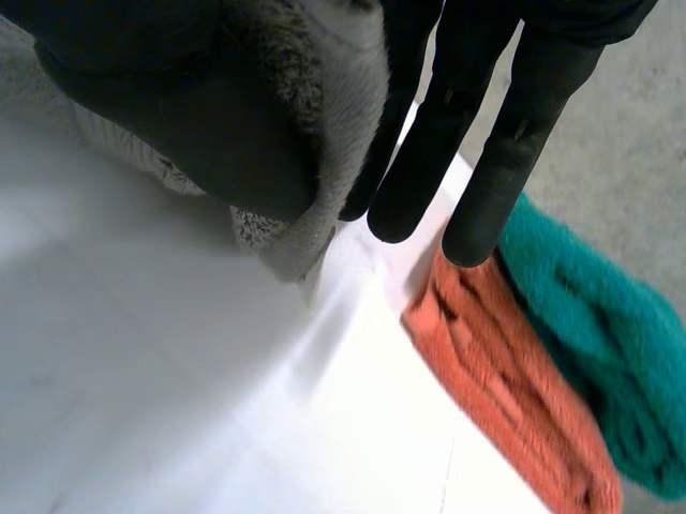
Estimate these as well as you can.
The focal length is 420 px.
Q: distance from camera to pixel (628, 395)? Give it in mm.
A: 224 millimeters
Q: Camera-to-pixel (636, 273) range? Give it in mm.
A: 600 millimeters
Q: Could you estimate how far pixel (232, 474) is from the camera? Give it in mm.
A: 145 millimeters
